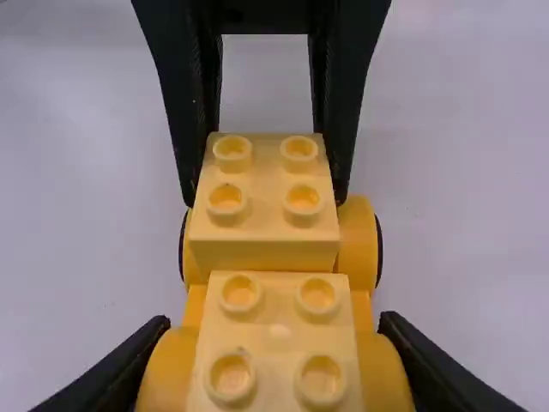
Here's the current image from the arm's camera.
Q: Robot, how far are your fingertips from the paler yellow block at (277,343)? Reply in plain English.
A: About 31 mm from the paler yellow block at (277,343).
